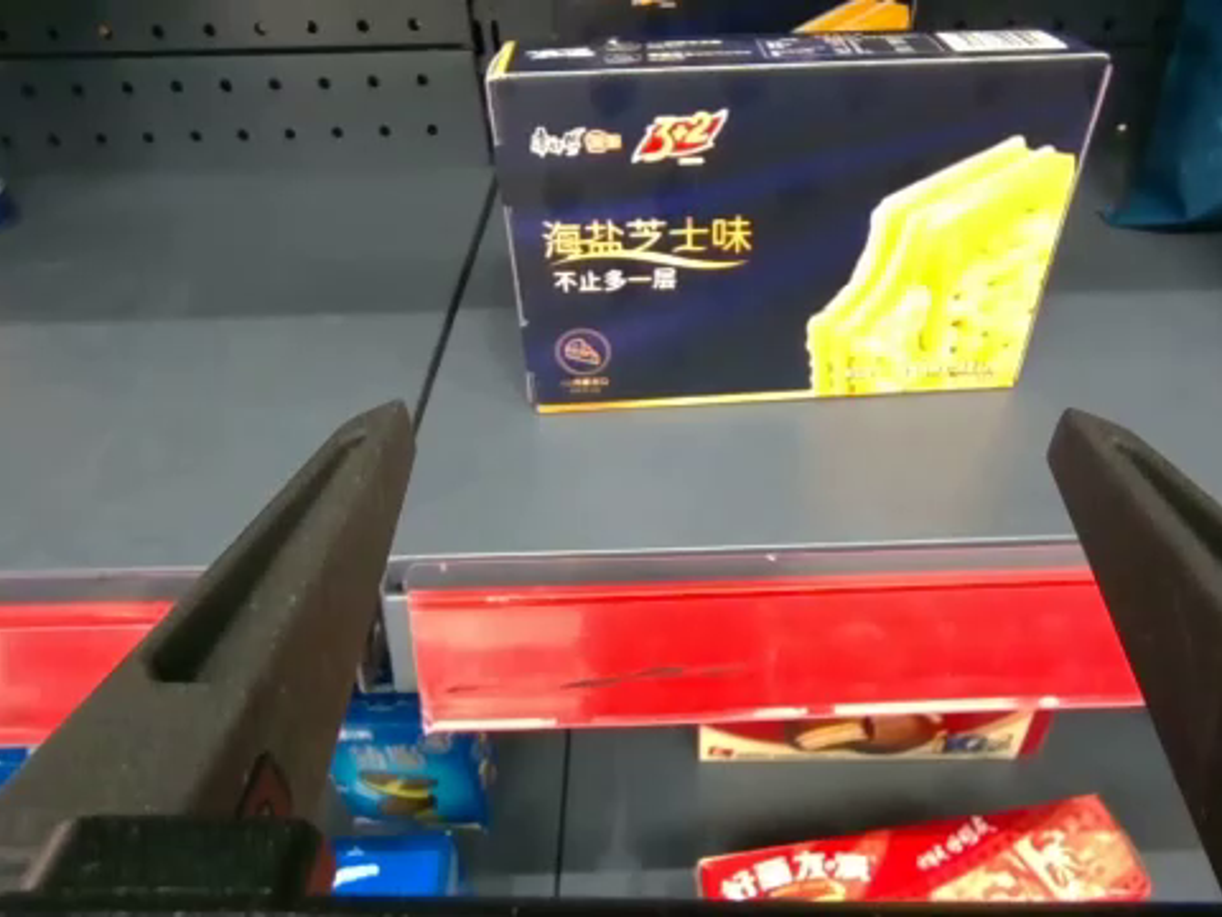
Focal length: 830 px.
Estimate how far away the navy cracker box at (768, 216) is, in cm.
24.0
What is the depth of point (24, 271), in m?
0.361
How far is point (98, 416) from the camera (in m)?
0.283
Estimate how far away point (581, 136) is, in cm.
22.2
